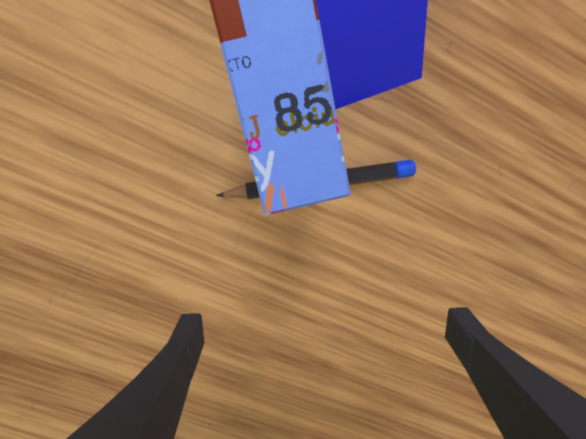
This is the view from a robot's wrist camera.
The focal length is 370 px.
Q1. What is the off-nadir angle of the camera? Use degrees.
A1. 18 deg

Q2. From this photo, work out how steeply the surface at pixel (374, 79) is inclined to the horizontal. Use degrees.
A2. 38 deg

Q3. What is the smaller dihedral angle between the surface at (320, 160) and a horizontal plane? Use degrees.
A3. 0 deg

